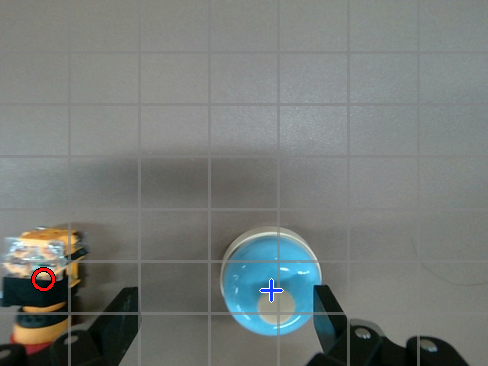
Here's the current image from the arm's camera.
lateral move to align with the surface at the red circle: 0.11 m left
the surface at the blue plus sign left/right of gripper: right
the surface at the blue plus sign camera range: 0.16 m
